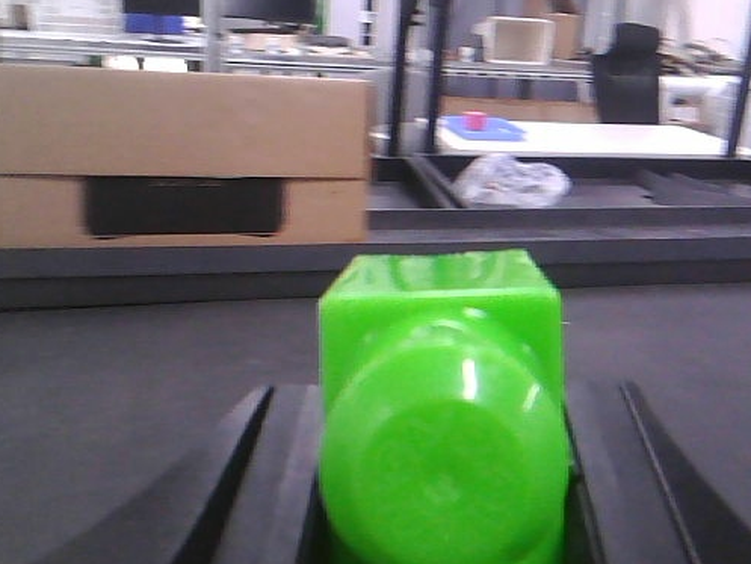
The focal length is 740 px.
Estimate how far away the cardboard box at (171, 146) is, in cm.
90.3
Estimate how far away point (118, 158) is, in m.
0.884
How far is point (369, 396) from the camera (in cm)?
8.4
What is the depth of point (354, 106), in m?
0.947
